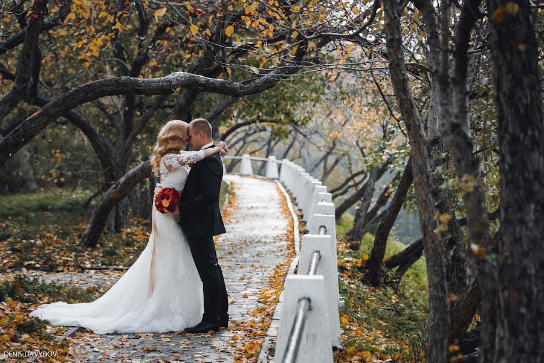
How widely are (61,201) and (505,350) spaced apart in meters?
18.8

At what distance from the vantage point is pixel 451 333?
16.3 feet

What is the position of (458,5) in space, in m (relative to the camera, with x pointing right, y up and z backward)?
(1.77, 1.68, -5.56)

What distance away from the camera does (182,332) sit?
6.64m

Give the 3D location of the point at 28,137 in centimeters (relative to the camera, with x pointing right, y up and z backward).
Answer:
(-274, 50, -659)

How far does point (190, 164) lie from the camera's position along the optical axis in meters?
6.75

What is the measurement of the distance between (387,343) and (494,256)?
3.92 metres

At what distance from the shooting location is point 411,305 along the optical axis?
452 inches

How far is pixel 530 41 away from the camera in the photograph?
330 cm

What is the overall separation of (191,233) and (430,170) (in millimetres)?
3387

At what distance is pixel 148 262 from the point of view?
6.98 meters

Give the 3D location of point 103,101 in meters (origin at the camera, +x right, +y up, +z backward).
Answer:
(-4.83, 2.29, -16.73)

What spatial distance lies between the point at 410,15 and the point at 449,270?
3.34 m

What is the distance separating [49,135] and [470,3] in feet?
52.3

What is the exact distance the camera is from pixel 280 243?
1341 cm

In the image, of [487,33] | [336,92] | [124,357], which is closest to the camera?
[124,357]

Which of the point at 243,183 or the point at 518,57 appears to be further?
the point at 243,183

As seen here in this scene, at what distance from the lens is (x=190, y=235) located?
22.1 ft

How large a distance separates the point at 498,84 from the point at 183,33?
10713 mm

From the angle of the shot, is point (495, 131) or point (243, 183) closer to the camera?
point (495, 131)

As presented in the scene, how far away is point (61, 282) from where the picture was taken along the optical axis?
30.8 ft

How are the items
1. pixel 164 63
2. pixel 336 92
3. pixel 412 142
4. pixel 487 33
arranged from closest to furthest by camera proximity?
1. pixel 412 142
2. pixel 487 33
3. pixel 164 63
4. pixel 336 92

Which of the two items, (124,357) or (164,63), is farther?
(164,63)
